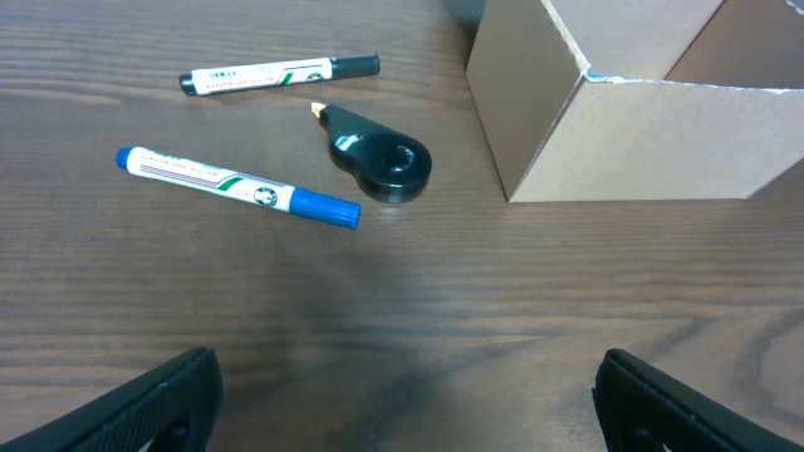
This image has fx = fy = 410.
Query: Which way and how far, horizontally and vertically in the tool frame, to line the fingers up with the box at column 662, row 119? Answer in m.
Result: The gripper should go 0.135m right and 0.029m up.
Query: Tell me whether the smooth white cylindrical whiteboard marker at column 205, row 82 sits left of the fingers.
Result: Yes.
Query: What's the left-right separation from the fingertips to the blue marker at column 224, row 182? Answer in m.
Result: It's 0.100m left.
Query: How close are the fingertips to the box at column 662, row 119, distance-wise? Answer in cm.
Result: It's 20.0cm.
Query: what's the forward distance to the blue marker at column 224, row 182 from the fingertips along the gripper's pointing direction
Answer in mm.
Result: About 143mm.
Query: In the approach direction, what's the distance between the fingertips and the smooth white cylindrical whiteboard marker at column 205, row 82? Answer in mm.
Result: Estimated 212mm.
